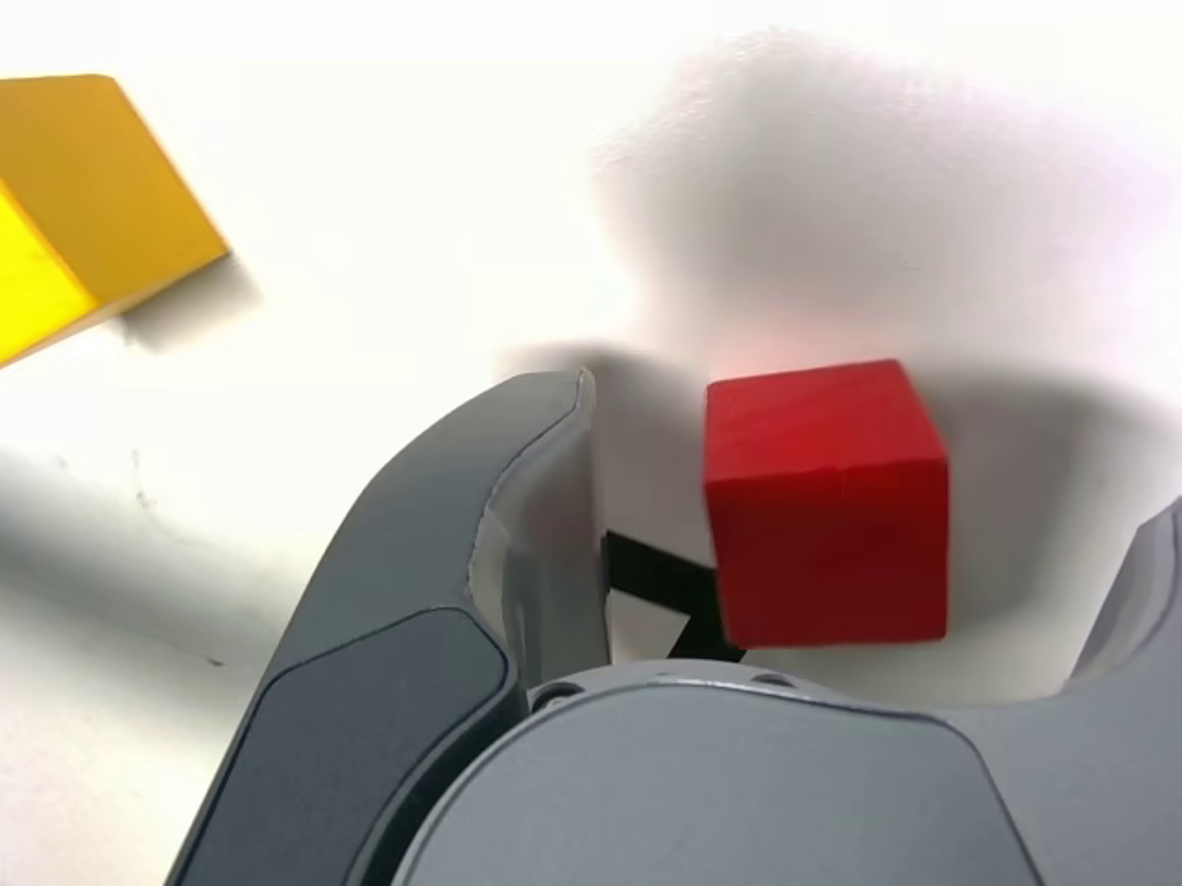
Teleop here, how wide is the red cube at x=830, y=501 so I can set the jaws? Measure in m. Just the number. 0.037
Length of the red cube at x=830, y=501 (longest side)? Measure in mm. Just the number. 53
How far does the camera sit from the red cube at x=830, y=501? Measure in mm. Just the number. 114
